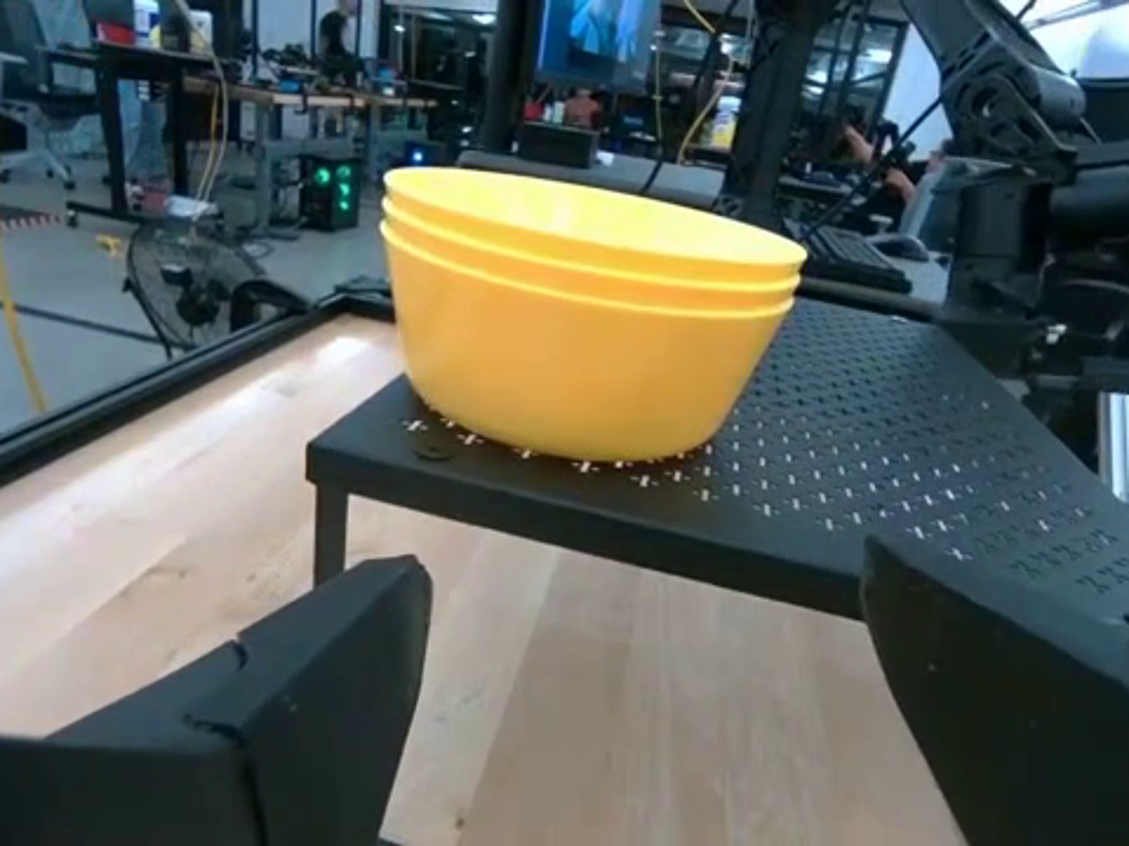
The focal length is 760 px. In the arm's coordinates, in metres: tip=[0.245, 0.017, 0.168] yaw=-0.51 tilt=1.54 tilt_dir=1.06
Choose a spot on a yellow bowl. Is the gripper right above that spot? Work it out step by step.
Yellow bowl: pixel (579, 377)
Going straight down, the gripper lands: below the image
Gap right in the image ≈ -0.008 m
Gap up in the image ≈ 0.087 m
Image right, in the arm's axes = (cos(yaw), sin(yaw)) = (cos(-0.51), sin(-0.51)) = (0.873, -0.488)
Image up, in the arm's axes = (-sin(yaw), cos(yaw)) = (0.488, 0.873)
Move = gap right * image right + gap up * image up = -0.008 * (0.873, -0.488) + 0.087 * (0.488, 0.873) = (0.035, 0.080) m
Goal = tip + move = (0.245, 0.017) + (0.035, 0.080) = (0.280, 0.097) m
Length of the move = sqrt(0.035^2 + 0.080^2) = 0.087 m
Lined up (within 0.02 m)? 0.087 >= 0.02, so no
